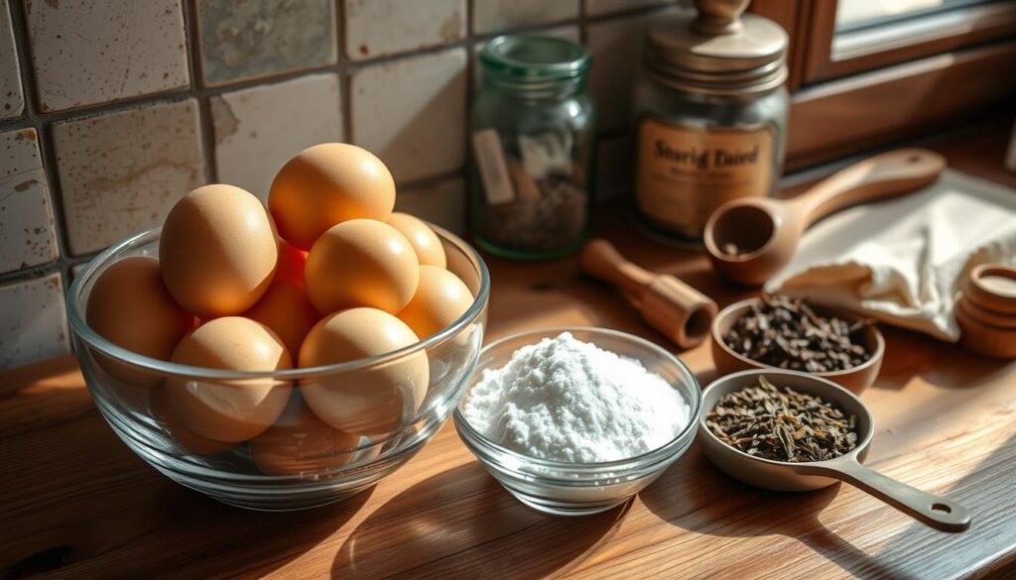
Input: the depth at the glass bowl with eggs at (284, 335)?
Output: The depth of the glass bowl with eggs at (284, 335) is 84.4 centimetres.
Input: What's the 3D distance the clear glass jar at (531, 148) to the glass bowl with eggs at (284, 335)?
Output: Measured point to point, the clear glass jar at (531, 148) and the glass bowl with eggs at (284, 335) are 31.0 centimetres apart.
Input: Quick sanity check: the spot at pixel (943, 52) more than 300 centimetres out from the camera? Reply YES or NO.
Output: NO
